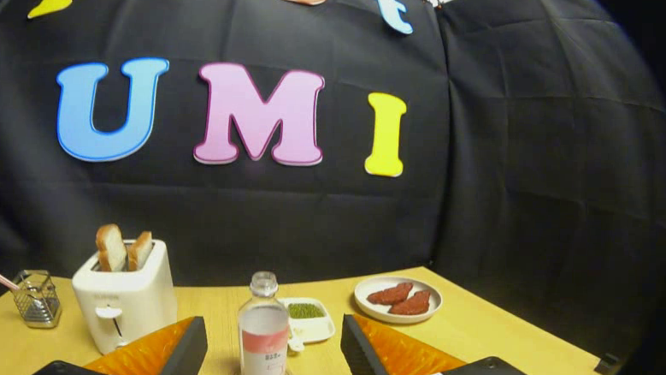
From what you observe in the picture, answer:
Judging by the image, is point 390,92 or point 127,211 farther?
point 390,92

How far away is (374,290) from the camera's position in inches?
23.28

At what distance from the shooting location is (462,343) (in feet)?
1.280

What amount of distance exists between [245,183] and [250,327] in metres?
0.484

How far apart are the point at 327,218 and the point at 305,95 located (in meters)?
0.402

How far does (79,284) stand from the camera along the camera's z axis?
0.695 ft

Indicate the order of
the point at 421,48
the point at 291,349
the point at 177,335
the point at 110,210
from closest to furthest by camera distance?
1. the point at 177,335
2. the point at 291,349
3. the point at 110,210
4. the point at 421,48

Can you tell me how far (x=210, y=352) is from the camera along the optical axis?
315mm

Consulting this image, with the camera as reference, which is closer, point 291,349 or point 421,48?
point 291,349

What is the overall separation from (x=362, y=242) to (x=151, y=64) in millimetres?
845

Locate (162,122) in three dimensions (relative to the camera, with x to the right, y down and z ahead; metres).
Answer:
(-0.399, -0.191, 0.568)

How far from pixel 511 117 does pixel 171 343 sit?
1.190 m

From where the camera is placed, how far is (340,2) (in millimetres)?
831

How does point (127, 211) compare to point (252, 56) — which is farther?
point (252, 56)

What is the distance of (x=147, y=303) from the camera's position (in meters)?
0.254

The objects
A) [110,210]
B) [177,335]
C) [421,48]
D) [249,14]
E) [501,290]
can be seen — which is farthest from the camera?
[421,48]

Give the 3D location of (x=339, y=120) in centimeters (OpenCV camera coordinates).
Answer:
(2.5, -22.5, 80.1)

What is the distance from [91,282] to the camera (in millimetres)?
223

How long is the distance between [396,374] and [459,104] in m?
1.224

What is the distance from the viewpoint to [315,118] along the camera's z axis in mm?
763

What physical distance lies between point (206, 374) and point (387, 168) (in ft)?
2.626

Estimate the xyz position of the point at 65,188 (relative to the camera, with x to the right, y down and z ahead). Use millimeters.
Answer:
(-627, -11, 440)

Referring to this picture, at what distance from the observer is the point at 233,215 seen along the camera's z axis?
0.659m
